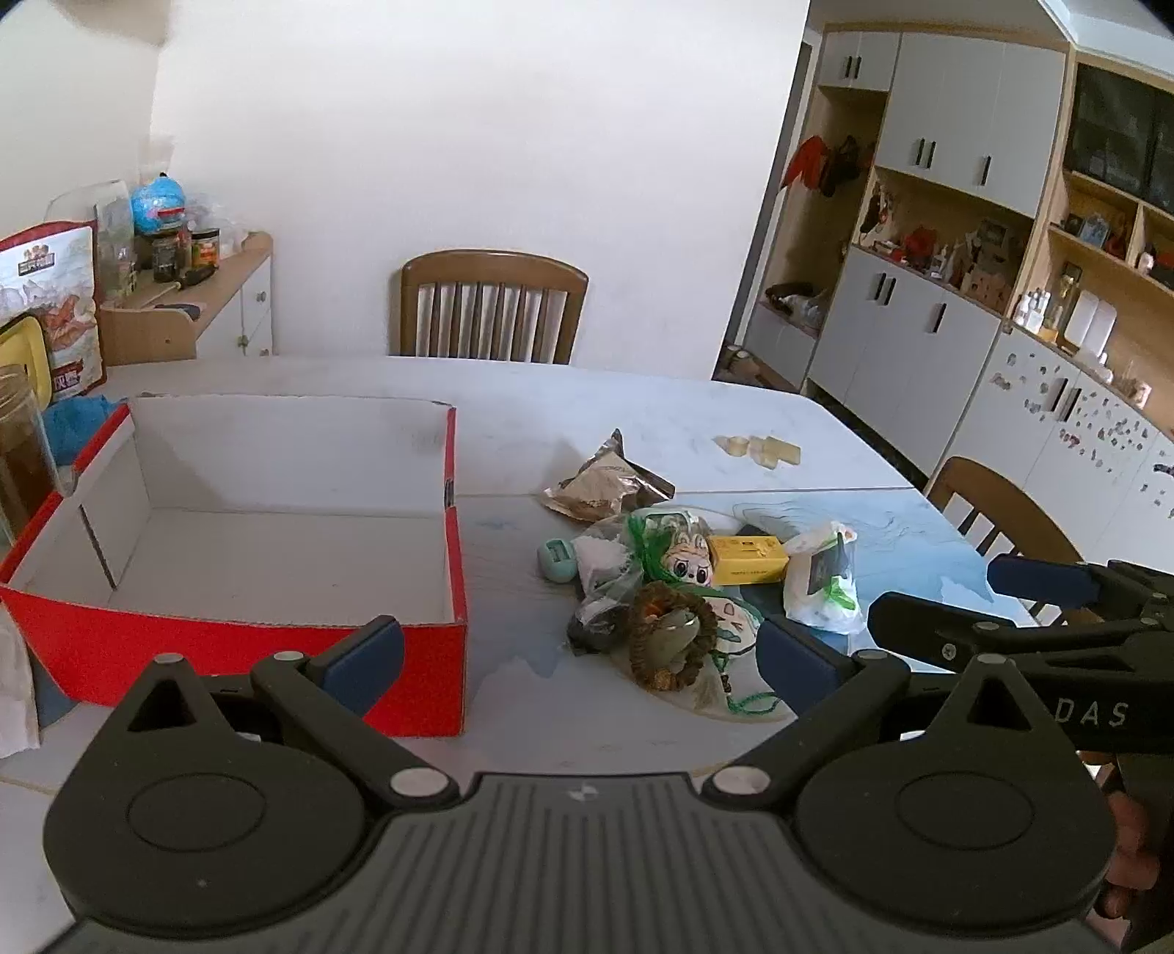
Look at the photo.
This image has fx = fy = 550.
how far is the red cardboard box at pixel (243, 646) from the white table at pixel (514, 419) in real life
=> 45 centimetres
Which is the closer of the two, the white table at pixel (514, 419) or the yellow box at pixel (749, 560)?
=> the yellow box
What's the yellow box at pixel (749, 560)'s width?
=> 4 centimetres
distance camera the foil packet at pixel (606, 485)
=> 48 centimetres
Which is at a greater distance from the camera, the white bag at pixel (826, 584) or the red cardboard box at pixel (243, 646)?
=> the white bag
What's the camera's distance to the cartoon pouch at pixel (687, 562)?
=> 43 centimetres
